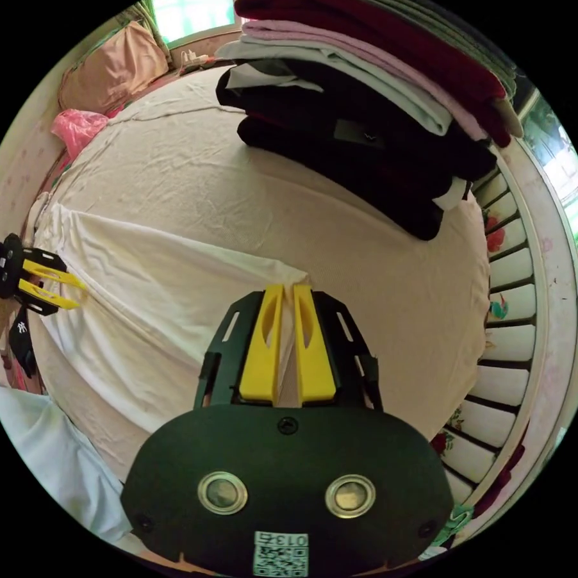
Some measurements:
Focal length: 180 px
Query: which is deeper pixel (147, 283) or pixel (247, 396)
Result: Pixel (147, 283)
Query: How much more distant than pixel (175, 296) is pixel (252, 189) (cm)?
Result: 3.0 centimeters
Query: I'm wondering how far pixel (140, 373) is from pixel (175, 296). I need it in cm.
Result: 11.6 centimeters
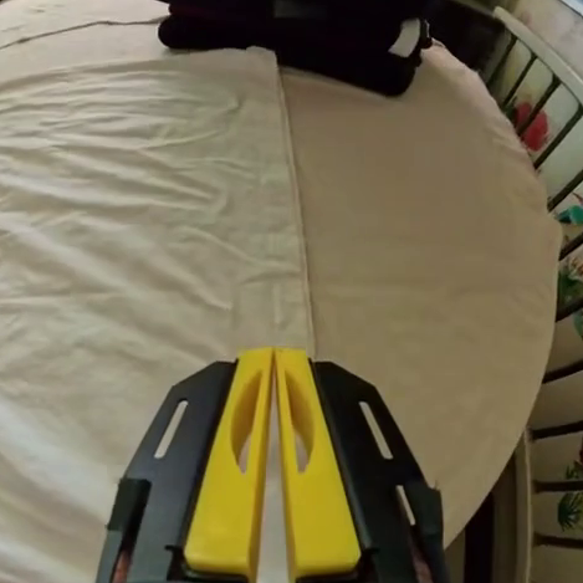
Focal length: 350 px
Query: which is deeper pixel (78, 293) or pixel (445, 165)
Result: Pixel (445, 165)
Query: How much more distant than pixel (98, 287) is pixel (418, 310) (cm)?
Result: 4.0 centimeters
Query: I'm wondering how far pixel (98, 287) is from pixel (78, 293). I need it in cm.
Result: 1.6 centimeters
